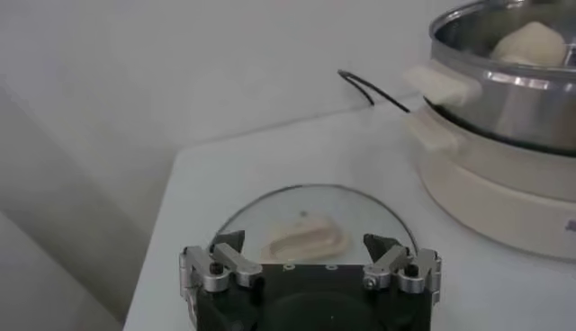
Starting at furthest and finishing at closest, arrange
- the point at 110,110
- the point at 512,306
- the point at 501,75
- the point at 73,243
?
1. the point at 73,243
2. the point at 110,110
3. the point at 512,306
4. the point at 501,75

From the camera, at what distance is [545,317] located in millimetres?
290

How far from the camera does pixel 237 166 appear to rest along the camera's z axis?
569mm

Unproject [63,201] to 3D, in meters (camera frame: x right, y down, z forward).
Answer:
(-0.527, 0.082, 0.683)

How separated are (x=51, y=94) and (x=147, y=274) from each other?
1.338 feet

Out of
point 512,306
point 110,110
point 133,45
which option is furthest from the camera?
point 110,110

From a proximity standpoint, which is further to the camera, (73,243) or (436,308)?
(73,243)

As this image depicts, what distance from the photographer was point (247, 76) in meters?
0.599

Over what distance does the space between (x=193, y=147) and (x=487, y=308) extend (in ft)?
1.900

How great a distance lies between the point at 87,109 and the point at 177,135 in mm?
174

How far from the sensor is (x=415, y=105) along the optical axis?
0.666 meters

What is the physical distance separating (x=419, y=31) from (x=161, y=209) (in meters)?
0.613

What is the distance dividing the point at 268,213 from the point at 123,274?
646mm

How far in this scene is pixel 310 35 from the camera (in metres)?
0.575

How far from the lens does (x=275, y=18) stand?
54.9 cm

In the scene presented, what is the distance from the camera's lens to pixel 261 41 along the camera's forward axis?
0.567m

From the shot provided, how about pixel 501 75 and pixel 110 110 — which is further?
pixel 110 110

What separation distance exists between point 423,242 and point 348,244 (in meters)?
0.102

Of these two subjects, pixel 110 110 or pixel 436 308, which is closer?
pixel 436 308

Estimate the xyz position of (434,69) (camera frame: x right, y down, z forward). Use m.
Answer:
(0.160, -0.108, 0.326)

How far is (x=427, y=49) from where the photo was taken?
0.632 m

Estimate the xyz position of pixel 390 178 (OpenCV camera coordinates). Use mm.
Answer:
(164, 19, 482)

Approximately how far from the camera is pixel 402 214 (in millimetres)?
421
